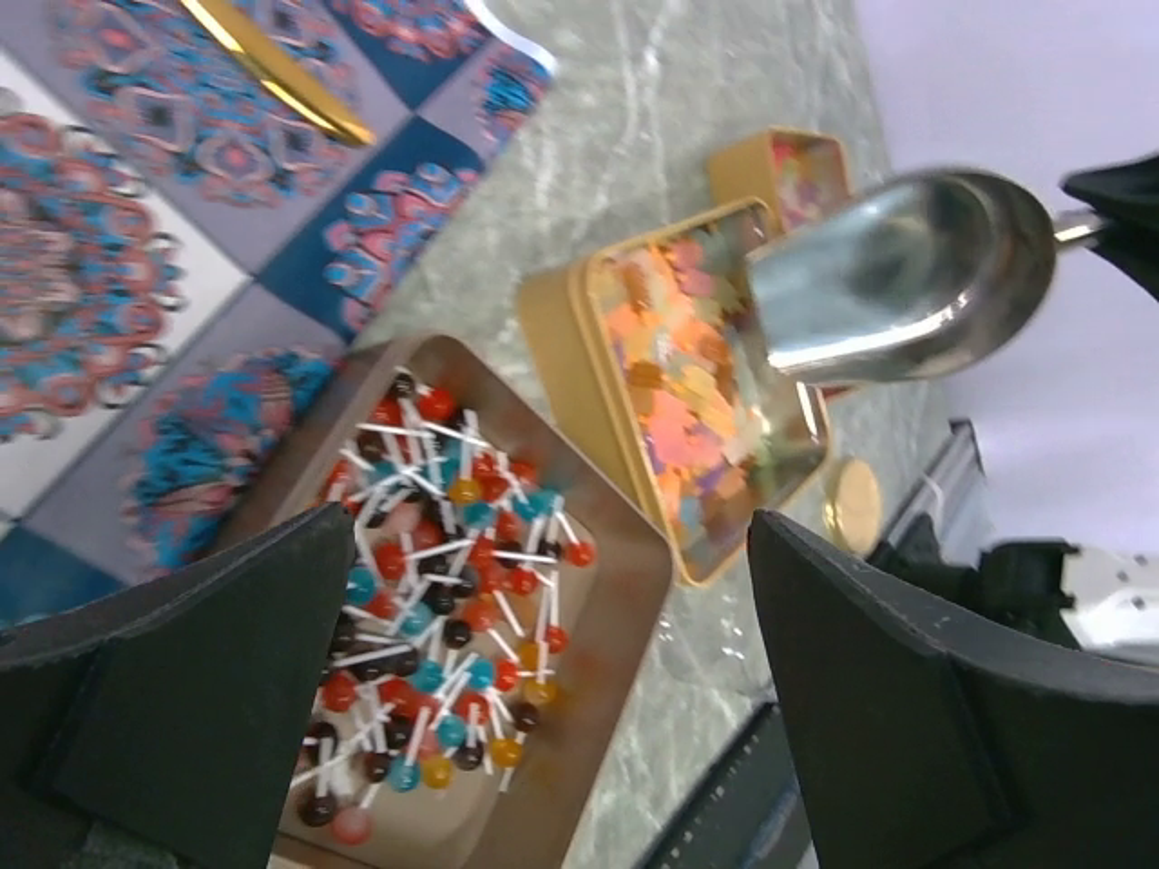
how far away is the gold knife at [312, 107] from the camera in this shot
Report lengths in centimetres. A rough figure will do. 29 centimetres
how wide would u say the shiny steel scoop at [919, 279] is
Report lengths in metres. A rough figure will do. 0.11 metres
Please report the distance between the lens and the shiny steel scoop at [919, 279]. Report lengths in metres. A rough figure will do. 0.37 metres
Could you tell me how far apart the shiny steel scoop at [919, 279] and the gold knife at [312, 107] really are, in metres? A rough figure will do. 0.31 metres
